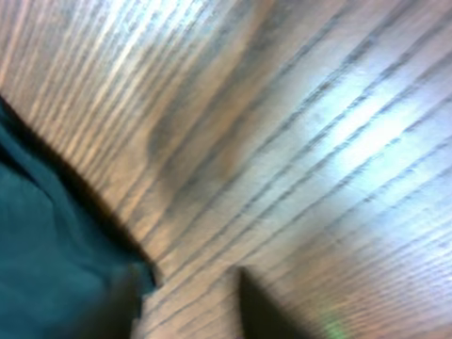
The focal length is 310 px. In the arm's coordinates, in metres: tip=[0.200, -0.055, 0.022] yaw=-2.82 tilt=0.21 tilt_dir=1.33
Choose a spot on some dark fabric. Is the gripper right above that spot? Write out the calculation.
Dark fabric: pixel (7, 259)
Spot straight below the gripper: (195, 209)
Error right in the image ≈ -0.093 m
Error up in the image ≈ -0.042 m
Image right, in the arm's axes = (cos(yaw), sin(yaw)) = (cos(-2.82), sin(-2.82)) = (-0.949, -0.316)
Image up, in the arm's axes = (-sin(yaw), cos(yaw)) = (0.316, -0.949)
Move = error right × image right + error up × image up = -0.093 × (-0.949, -0.316) + (-0.042) × (0.316, -0.949) = (0.075, 0.069) m
New position = tip + move = (0.200, -0.055) + (0.075, 0.069) = (0.275, 0.014) m
Distance to move = √(0.075² + 0.069²) = 0.102 m
Lined up (within 0.02 m)? 0.102 ≥ 0.02, so no
